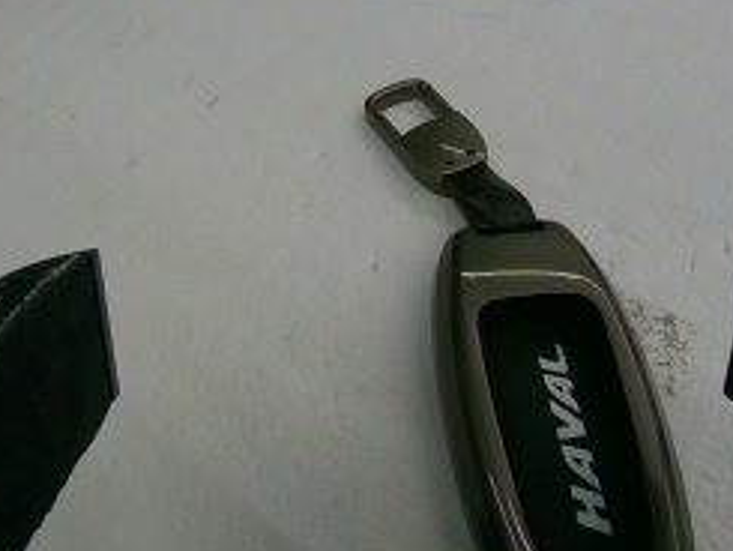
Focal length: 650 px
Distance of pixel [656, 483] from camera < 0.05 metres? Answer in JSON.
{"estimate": false}
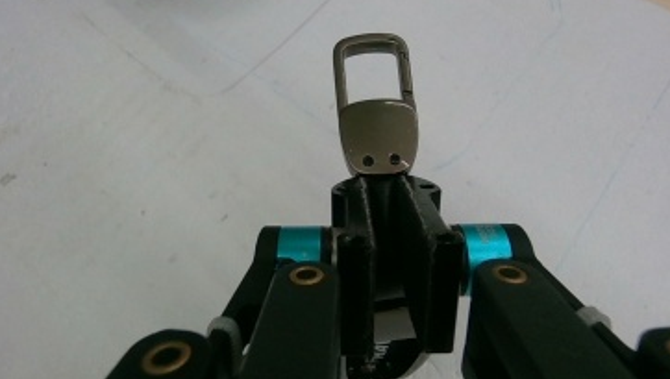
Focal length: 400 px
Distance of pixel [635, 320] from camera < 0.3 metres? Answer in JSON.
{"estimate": true}
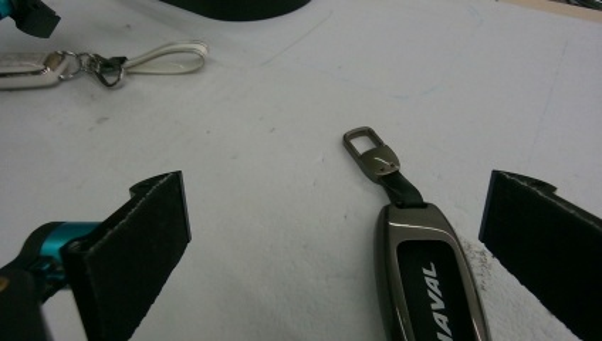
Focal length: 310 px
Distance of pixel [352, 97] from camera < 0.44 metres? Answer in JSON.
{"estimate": true}
